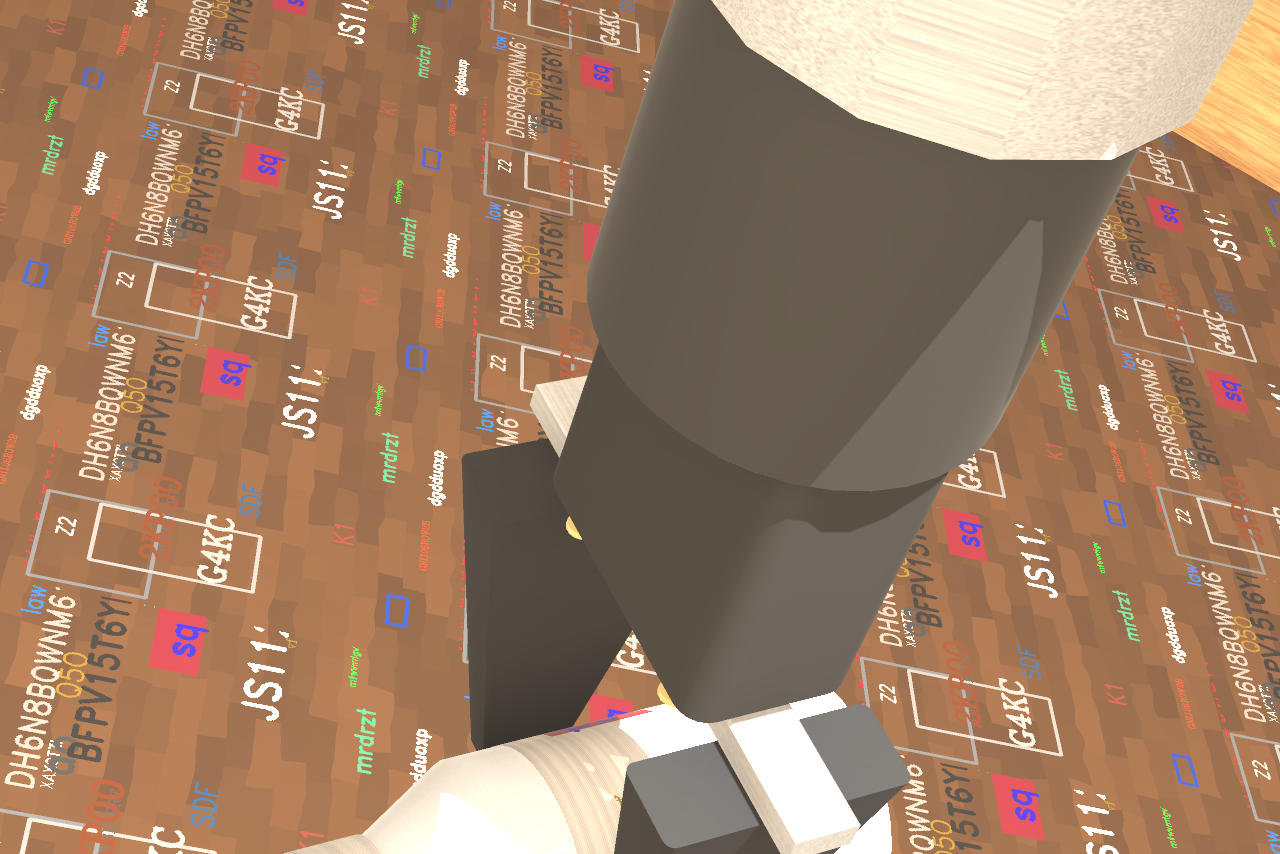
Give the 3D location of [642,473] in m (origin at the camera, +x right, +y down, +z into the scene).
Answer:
(0.000, 0.007, 0.375)

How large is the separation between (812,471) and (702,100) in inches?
2.13

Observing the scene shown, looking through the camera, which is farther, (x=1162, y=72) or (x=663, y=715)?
(x=663, y=715)

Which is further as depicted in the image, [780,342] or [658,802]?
[658,802]

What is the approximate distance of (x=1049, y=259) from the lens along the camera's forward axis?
1.034ft

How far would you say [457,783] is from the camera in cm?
43.6

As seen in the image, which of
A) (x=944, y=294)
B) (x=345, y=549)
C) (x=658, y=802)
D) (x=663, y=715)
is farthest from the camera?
(x=345, y=549)

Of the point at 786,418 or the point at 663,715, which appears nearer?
the point at 786,418

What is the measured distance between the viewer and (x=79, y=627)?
2023 mm

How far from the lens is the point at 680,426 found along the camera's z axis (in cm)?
33.6

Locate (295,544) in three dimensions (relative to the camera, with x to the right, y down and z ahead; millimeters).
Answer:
(-296, 101, 2176)

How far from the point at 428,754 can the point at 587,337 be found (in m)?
0.641

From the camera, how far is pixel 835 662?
38.0 centimetres

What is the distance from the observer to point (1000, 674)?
7.608ft

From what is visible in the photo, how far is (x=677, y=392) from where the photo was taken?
1.093ft

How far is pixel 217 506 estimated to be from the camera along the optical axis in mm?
2185

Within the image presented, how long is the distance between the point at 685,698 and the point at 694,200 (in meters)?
0.090

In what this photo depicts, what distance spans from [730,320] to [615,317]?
0.024m

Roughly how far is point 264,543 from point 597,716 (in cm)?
32.3

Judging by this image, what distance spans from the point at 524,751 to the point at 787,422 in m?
0.135

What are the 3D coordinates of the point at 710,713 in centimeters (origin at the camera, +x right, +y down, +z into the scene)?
(1.0, 4.3, 37.5)

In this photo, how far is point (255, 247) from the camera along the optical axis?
2502mm

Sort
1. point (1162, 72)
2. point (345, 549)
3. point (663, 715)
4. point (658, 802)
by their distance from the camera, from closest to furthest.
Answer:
point (1162, 72), point (658, 802), point (663, 715), point (345, 549)
